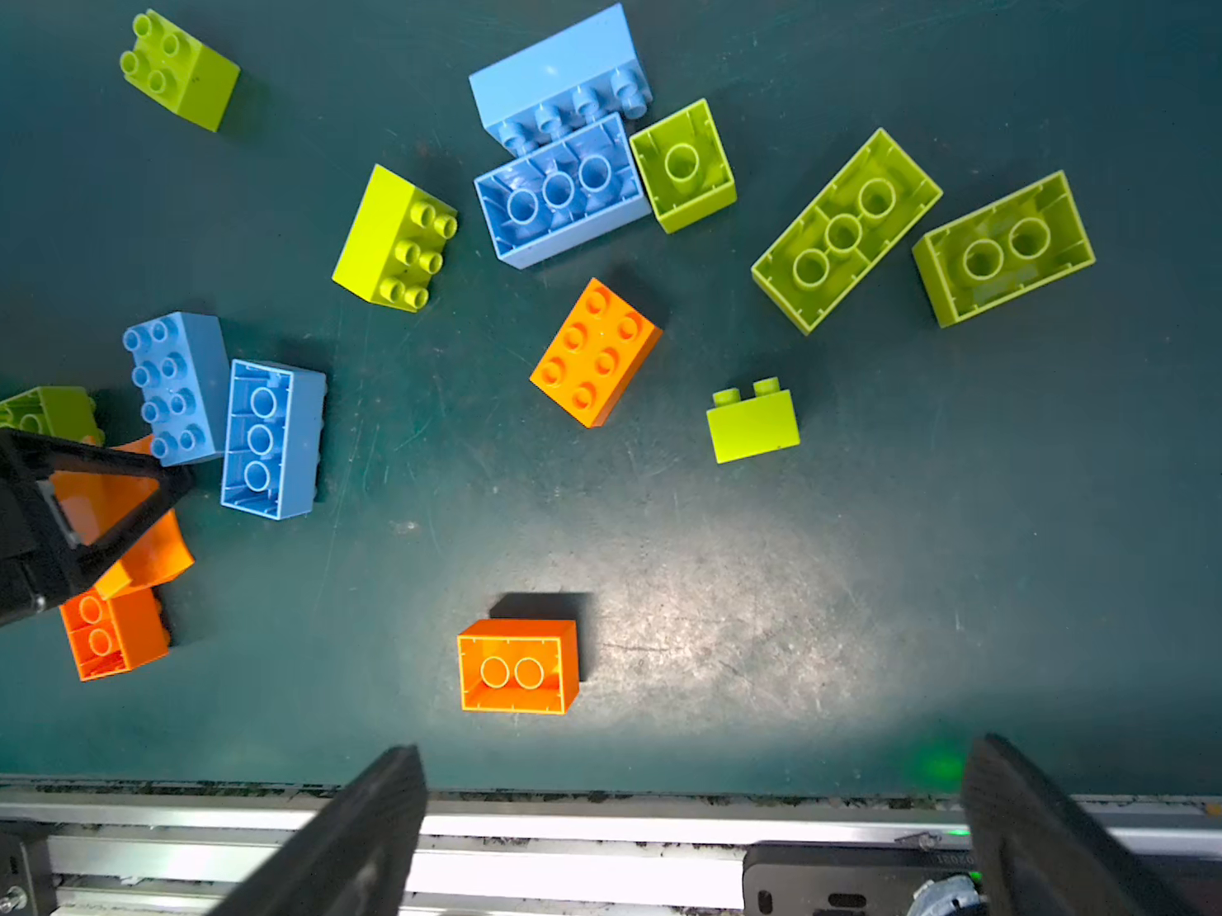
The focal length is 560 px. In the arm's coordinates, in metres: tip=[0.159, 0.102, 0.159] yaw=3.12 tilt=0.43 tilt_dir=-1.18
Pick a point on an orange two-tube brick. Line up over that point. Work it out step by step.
Orange two-tube brick: pixel (518, 667)
Where the gripper would land: (729, 555)
Gap right in the image ≈ -0.089 m
Gap up in the image ≈ -0.044 m
Image right, in the arm's axes = (cos(yaw), sin(yaw)) = (cos(3.12), sin(3.12)) = (-1.000, 0.022)
Image up, in the arm's axes = (-sin(yaw), cos(yaw)) = (-0.022, -1.000)
Move = gap right × image right + gap up × image up = -0.089 × (-1.000, 0.022) + (-0.044) × (-0.022, -1.000) = (0.090, 0.042) m
Goal = tip + move = (0.159, 0.102) + (0.090, 0.042) = (0.249, 0.144) m
Length of the move = √(0.090² + 0.042²) = 0.099 m
Lined up before moving (within 0.02 m)? 0.099 ≥ 0.02, so no
